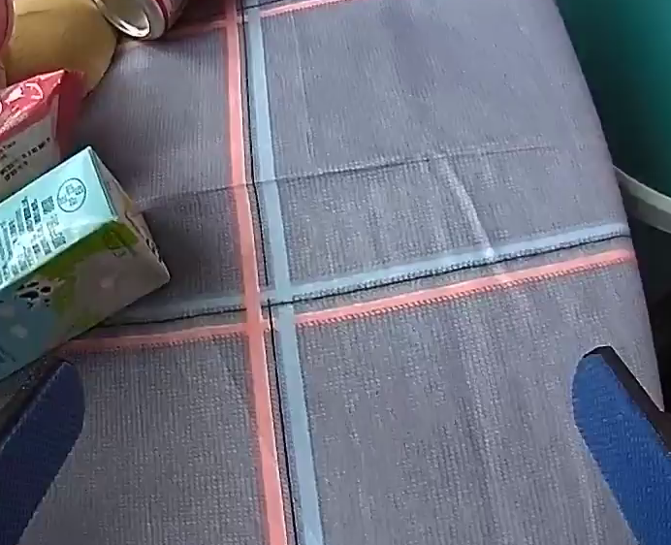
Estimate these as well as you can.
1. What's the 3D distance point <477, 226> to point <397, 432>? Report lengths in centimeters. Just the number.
8.4
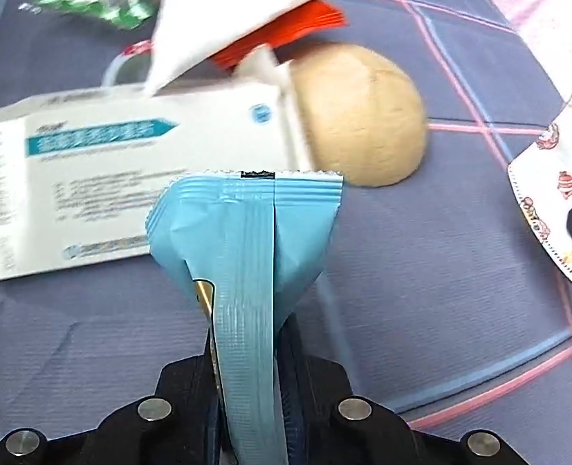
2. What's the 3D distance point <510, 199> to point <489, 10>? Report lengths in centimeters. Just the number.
30.2
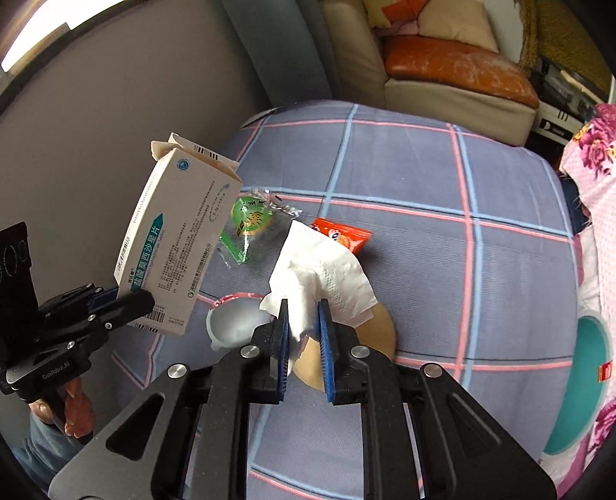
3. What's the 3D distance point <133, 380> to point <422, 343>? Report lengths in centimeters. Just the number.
37.3
